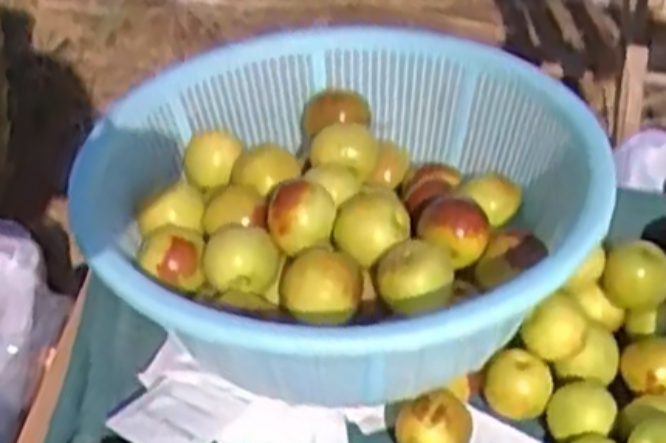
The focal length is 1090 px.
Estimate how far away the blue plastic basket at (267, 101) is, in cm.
56.0
